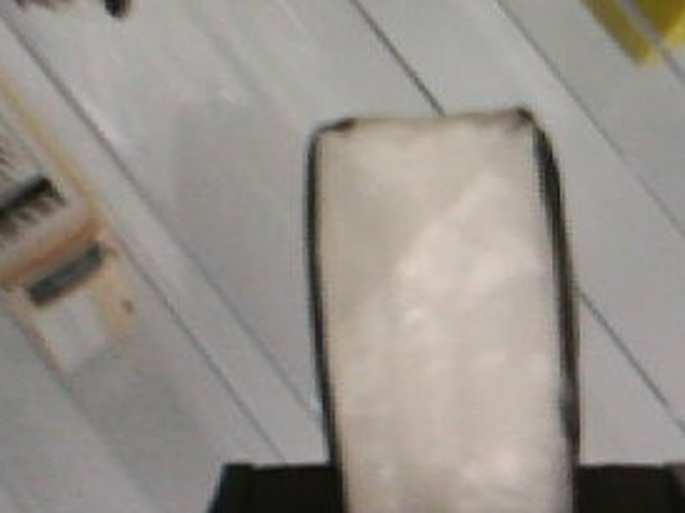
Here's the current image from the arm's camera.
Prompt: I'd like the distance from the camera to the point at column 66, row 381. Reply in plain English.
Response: It's roughly 30.9 centimeters from the lens.

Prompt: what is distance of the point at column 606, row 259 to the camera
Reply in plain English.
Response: Approximately 33.4 centimeters.

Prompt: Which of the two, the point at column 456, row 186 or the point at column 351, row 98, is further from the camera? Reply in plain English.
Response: I think the point at column 351, row 98.

